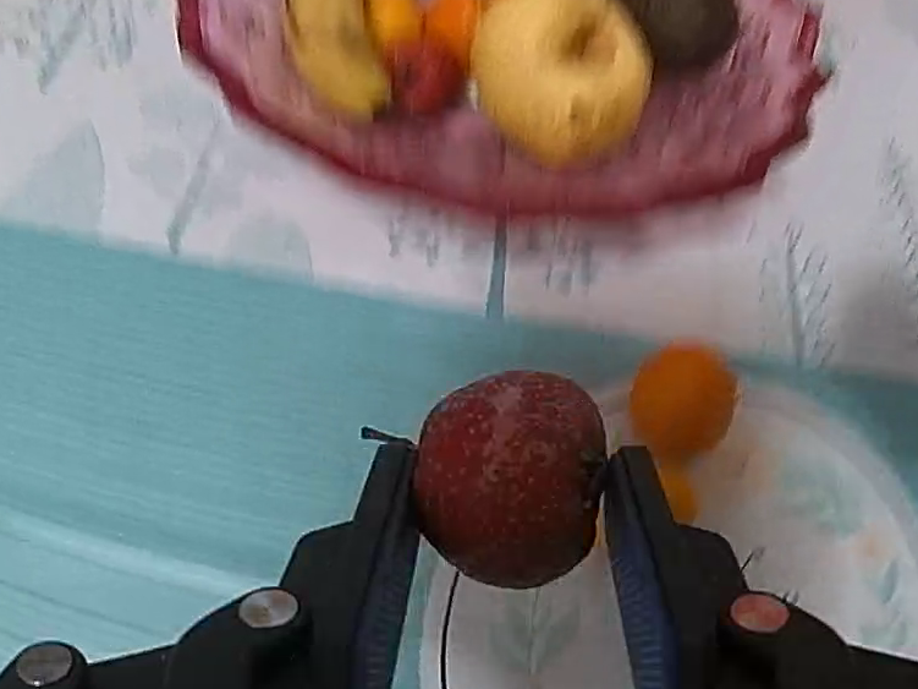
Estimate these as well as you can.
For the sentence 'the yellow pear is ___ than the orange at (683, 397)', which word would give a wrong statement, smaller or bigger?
smaller
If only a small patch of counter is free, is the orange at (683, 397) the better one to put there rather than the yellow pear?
yes
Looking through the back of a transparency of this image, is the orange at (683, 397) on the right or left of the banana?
left
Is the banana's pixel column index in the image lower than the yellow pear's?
yes
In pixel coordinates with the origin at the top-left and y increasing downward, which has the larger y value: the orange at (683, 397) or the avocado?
the orange
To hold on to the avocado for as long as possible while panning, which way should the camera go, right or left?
right
